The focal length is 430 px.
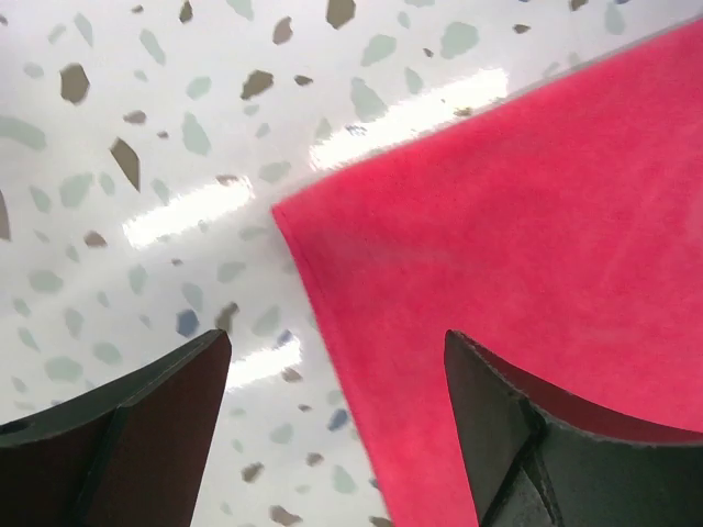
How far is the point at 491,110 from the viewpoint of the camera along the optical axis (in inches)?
8.90

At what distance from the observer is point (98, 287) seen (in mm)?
232

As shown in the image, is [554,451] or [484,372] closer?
[554,451]

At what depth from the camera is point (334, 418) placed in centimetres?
25.4

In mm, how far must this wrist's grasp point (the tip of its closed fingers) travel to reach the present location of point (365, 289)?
91

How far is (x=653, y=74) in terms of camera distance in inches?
8.90

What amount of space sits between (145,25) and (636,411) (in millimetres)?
349

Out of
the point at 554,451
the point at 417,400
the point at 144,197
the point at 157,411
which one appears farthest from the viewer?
the point at 417,400

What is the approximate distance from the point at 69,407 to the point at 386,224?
6.83 inches

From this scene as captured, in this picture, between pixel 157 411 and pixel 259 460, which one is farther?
pixel 259 460

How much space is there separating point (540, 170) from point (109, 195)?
23.1 centimetres

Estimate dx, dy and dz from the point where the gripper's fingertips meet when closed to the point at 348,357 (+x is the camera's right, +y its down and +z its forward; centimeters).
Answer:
(0.3, 2.7, 9.6)

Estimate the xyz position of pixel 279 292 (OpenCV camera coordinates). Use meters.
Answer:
(-0.044, 0.014, 0.239)

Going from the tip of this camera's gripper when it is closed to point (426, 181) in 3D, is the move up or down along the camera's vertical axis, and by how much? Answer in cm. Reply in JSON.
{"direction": "up", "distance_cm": 7.0}

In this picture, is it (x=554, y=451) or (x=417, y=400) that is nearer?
(x=554, y=451)

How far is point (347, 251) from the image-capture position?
0.766 ft

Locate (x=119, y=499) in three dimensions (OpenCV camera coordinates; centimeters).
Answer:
(-4.4, 4.3, 7.8)

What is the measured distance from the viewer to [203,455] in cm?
12.1

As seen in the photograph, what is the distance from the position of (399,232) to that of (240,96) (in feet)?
0.358

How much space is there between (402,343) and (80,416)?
18.4cm

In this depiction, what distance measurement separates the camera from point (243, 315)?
0.240 metres

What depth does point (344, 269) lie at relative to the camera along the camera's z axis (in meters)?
0.235

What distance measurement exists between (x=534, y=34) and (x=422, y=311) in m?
0.159

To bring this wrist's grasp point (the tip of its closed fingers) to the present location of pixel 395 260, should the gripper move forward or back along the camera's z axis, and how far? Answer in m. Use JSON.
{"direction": "forward", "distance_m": 0.087}

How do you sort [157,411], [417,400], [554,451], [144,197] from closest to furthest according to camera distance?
[554,451] → [157,411] → [144,197] → [417,400]

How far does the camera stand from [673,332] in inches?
9.86

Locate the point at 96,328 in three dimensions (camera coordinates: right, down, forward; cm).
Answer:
(-14.6, 3.4, 23.6)
